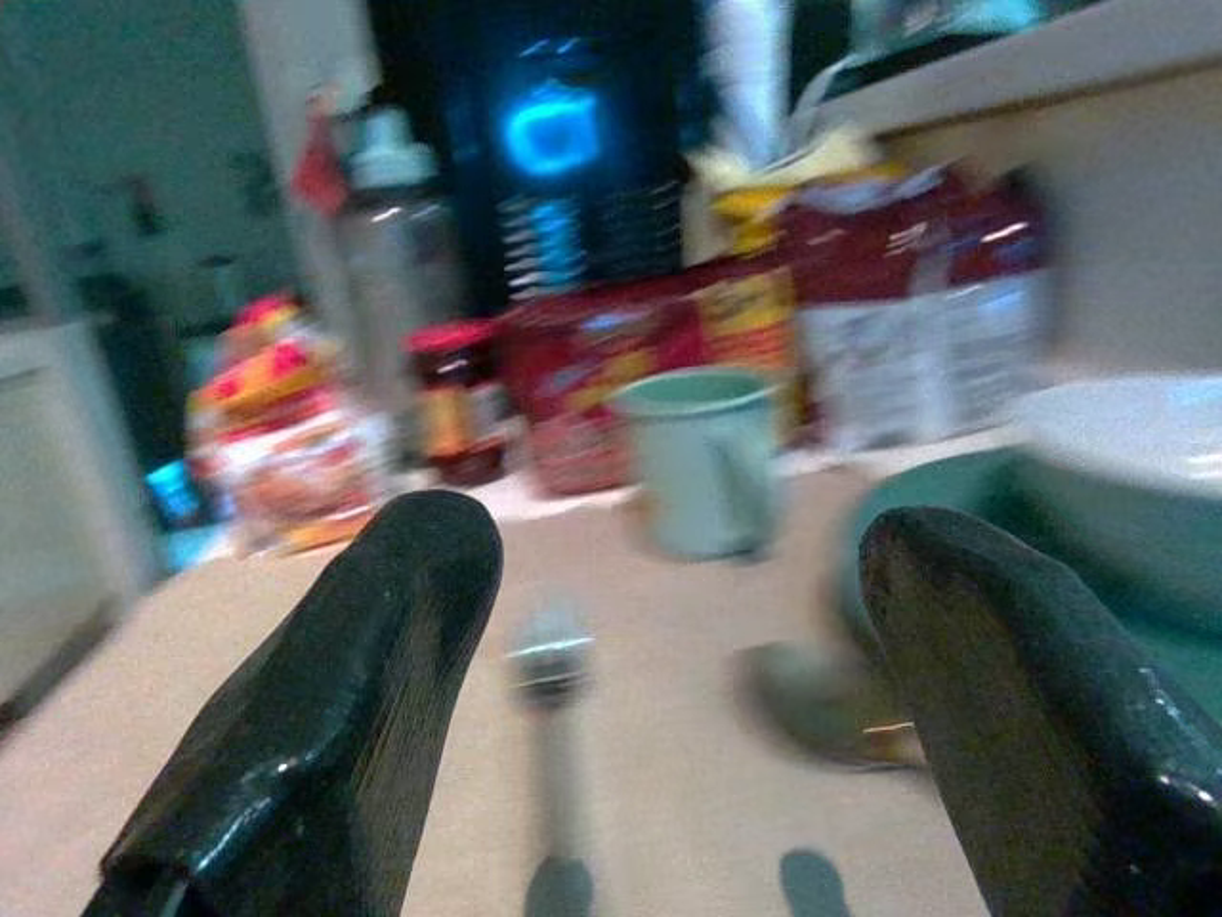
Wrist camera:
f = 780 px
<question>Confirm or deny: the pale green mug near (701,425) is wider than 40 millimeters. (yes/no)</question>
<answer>Yes.</answer>
